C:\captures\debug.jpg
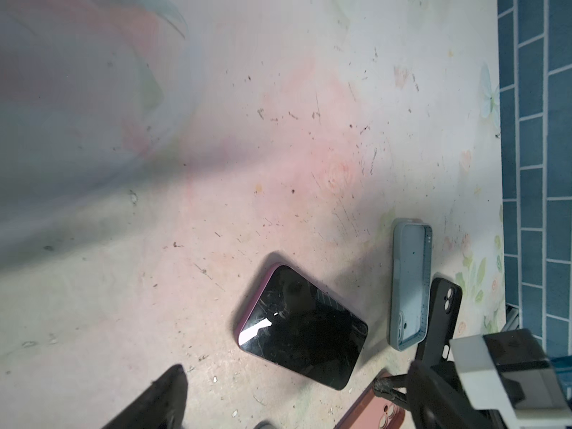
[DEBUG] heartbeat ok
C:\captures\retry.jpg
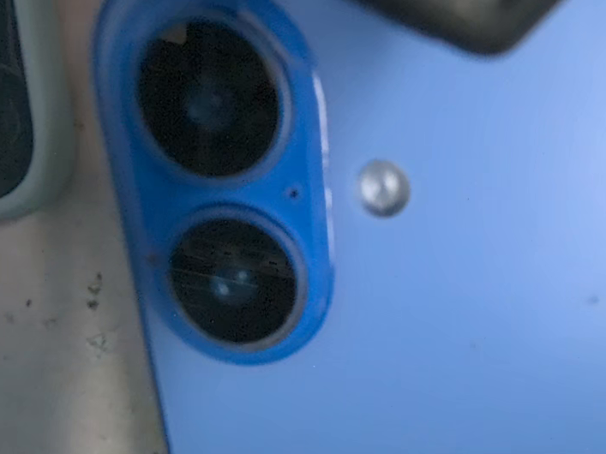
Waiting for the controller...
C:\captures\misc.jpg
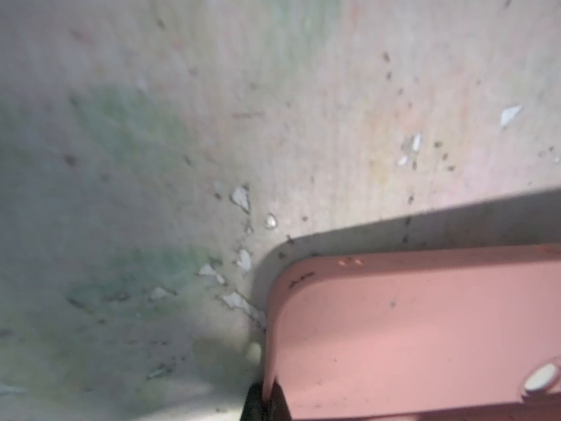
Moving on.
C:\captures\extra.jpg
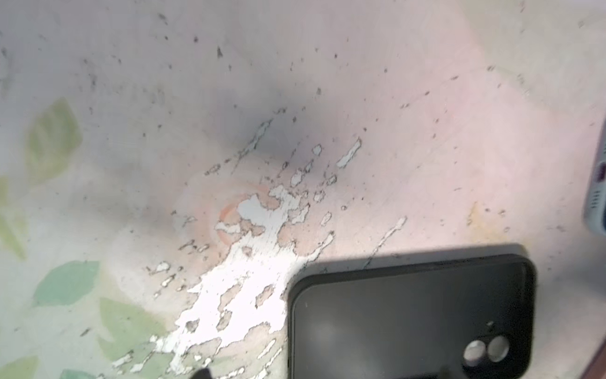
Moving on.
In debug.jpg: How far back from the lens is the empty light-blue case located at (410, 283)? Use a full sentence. Measured from the camera, the empty light-blue case located at (410, 283) is 30.8 centimetres away.
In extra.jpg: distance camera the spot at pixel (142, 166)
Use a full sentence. The z-distance from the camera to the spot at pixel (142, 166) is 13.4 centimetres.
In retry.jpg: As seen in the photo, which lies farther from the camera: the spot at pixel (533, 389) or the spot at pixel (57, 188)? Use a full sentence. Between the spot at pixel (57, 188) and the spot at pixel (533, 389), the one that lies farther from the camera is the spot at pixel (57, 188).
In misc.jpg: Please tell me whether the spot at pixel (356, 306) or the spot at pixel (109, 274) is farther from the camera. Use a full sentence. Of the spot at pixel (356, 306) and the spot at pixel (109, 274), the more distant from the viewpoint is the spot at pixel (356, 306).
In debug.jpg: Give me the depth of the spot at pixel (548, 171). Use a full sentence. The estimated depth of the spot at pixel (548, 171) from the camera is 46.5 centimetres.
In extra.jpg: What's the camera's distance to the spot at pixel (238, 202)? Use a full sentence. From the look of it, the spot at pixel (238, 202) is 14.5 centimetres from the camera.
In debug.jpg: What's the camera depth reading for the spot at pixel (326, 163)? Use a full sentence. The estimated depth of the spot at pixel (326, 163) from the camera is 23.3 centimetres.
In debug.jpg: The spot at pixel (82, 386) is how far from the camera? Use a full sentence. The depth of the spot at pixel (82, 386) is 13.9 centimetres.
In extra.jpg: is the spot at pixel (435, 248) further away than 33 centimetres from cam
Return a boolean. False
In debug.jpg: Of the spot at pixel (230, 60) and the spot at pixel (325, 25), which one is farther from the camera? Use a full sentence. From the camera's viewpoint, the farther of the spot at pixel (325, 25) and the spot at pixel (230, 60) is the spot at pixel (325, 25).
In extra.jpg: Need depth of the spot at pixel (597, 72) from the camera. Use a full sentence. The spot at pixel (597, 72) appears at a camera distance of 17.6 centimetres.
